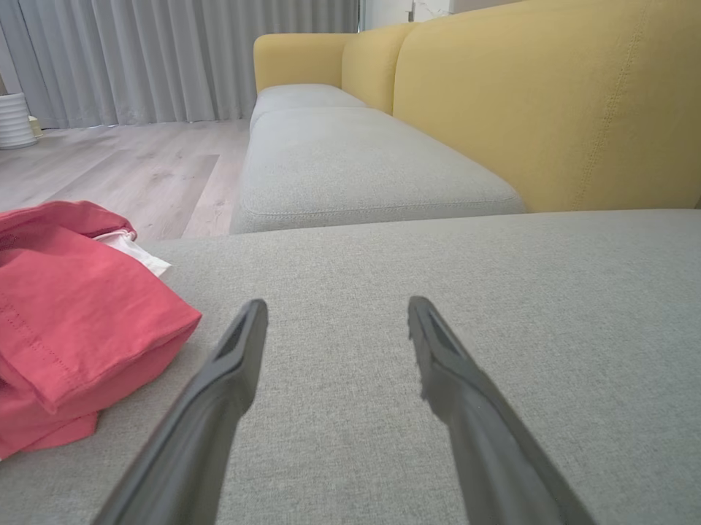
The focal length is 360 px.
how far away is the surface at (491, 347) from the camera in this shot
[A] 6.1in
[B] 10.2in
[B] 10.2in
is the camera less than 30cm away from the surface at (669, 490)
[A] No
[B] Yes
[B] Yes
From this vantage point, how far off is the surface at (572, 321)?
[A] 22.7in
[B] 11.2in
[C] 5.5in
[B] 11.2in
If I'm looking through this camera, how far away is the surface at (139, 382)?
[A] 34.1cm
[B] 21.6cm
[B] 21.6cm
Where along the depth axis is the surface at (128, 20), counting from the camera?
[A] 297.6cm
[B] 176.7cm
[A] 297.6cm
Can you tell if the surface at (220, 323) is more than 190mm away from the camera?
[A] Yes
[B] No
[A] Yes
